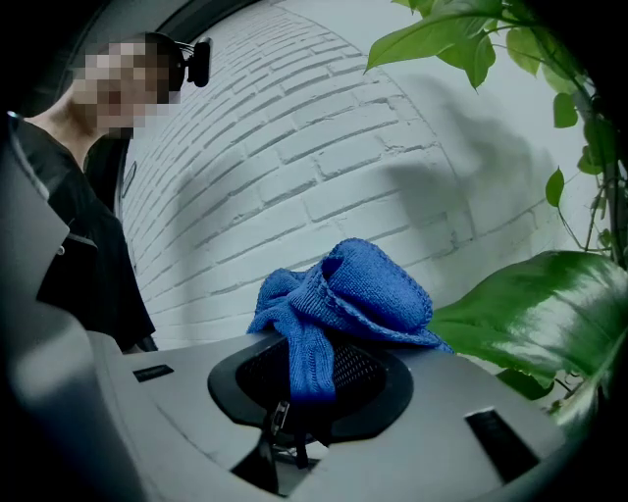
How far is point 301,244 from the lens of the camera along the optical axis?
284mm

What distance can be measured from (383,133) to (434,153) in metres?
0.11

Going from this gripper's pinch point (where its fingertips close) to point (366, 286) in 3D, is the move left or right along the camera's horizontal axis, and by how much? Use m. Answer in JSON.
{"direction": "right", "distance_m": 0.035}

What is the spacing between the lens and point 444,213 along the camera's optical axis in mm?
221

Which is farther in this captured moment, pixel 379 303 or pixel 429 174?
pixel 429 174

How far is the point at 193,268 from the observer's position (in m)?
0.36

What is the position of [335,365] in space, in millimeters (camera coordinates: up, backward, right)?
(-76, -83, 13)

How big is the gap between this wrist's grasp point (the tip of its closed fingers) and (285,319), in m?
0.03

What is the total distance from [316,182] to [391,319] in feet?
0.85

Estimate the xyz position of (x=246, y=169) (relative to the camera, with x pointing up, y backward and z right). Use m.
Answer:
(0.185, -0.296, -0.155)

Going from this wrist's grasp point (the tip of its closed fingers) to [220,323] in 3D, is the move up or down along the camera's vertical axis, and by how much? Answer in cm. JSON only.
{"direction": "down", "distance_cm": 15.7}

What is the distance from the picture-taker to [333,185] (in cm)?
26.2

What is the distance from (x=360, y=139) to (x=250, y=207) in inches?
10.42

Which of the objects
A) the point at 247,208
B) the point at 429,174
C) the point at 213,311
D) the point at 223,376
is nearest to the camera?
the point at 223,376

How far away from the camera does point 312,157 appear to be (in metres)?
0.26

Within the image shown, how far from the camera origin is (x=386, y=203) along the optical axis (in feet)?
0.80

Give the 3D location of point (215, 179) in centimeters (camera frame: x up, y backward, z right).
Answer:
(18.1, -31.8, -25.5)

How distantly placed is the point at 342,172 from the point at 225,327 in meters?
0.49

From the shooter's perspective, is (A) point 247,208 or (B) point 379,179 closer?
(B) point 379,179

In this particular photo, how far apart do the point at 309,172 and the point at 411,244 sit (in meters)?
0.23

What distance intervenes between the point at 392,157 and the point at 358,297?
0.28 metres

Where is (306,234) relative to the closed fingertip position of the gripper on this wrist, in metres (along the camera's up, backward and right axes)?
(0.083, -0.174, -0.009)

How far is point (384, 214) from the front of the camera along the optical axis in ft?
0.81

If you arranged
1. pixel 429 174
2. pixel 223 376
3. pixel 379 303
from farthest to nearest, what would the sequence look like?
pixel 429 174, pixel 379 303, pixel 223 376

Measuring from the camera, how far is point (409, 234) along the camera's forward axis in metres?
0.24

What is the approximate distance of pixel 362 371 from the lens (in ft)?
0.21
